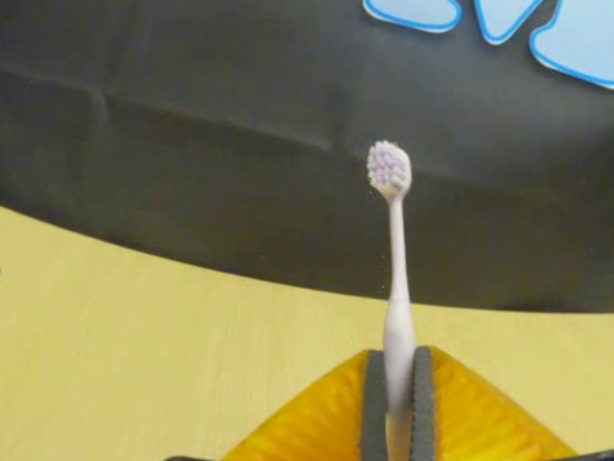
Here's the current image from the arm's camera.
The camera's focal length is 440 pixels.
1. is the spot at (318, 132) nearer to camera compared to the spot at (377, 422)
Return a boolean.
False
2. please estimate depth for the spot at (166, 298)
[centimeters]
47.9 centimeters
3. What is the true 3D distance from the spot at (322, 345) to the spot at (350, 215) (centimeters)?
18.3 centimeters
